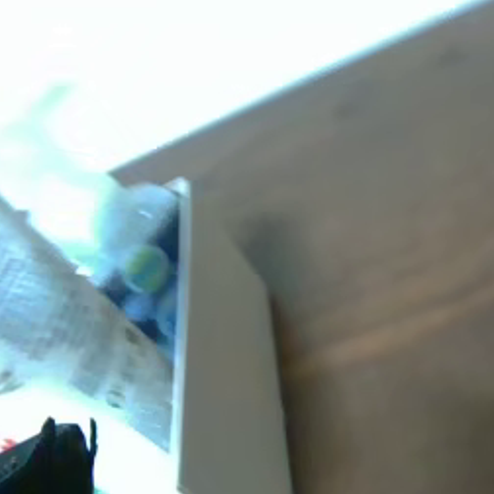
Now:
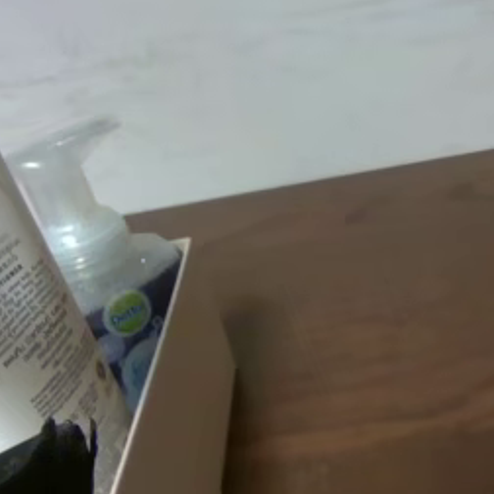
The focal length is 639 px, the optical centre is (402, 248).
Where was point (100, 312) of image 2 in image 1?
[118, 274]
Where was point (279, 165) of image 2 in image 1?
[259, 75]
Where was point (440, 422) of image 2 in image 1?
[474, 299]
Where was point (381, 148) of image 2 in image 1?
[357, 30]
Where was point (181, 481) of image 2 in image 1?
[239, 414]
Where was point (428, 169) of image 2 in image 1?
[411, 41]
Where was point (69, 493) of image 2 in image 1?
on the gripper
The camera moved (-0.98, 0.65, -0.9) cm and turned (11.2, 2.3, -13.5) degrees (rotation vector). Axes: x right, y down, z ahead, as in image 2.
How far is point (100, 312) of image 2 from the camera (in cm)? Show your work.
In image 1: (118, 274)
Lens distortion: small
Corrected for the turn = (118, 274) rotated by (-11.2, -2.3, 13.5) degrees = (69, 329)
Shift in x = 69 - 100 = -31 px
Pixels from centre = 69 - 402 = -333 px
Depth = (focal length · move right - pixels from centre · move ahead) / shift = (639 · (-0.98) - (-333) · (-0.9)) / (-31) = (-626.22 - 299.7) / (-31) = -925.92 / (-31) = 29.9 cm
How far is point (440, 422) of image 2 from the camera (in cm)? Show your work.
In image 1: (474, 299)
Lens distortion: small
Corrected for the turn = (474, 299) rotated by (-11.2, -2.3, 13.5) degrees = (421, 440)
Shift in x = 421 - 440 = -19 px
Pixels from centre = 421 - 402 = 19 px
Depth = (focal length · move right - pixels from centre · move ahead) / shift = (639 · (-0.98) - 19 · (-0.9)) / (-19) = (-626.22 - (-17.1)) / (-19) = -609.12 / (-19) = 32.1 cm
